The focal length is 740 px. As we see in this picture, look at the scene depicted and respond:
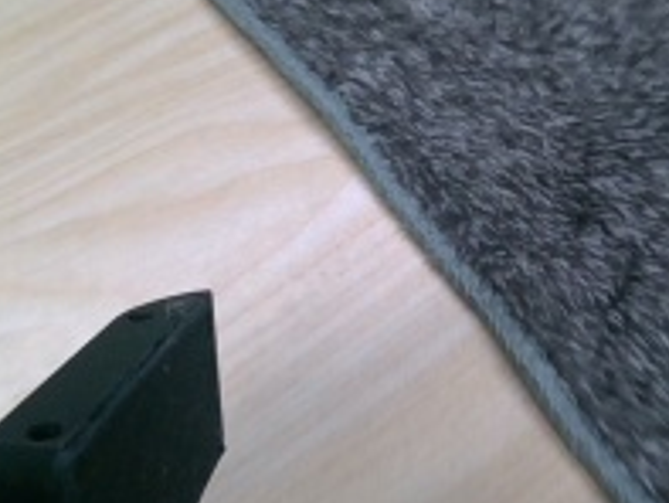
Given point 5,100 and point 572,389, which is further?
point 5,100

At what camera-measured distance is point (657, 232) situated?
160 millimetres

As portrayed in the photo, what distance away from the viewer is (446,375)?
0.484ft

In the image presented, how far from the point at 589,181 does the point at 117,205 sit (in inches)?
4.23

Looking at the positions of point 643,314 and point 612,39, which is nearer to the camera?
point 643,314

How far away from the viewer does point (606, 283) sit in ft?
0.508

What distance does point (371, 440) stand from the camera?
0.142 metres

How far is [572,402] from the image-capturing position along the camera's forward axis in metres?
0.142

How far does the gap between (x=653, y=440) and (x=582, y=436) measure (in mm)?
14

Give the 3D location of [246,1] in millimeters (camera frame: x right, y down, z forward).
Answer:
(-22, -65, 202)

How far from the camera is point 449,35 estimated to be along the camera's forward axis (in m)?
0.193

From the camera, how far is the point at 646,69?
18.4 centimetres

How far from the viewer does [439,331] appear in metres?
0.152

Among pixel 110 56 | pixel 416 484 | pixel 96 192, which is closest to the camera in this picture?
pixel 416 484

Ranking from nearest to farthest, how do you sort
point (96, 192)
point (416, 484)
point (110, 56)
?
point (416, 484) < point (96, 192) < point (110, 56)

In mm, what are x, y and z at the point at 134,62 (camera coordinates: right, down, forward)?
(-49, -46, 193)

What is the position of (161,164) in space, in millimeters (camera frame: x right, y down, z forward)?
(-39, -20, 177)

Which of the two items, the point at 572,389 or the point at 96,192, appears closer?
the point at 572,389

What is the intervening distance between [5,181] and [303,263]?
70mm

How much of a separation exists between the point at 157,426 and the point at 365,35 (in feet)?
0.453

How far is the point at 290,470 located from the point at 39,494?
0.257 ft

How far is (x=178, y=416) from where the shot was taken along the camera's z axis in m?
0.087

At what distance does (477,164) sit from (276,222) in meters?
0.048
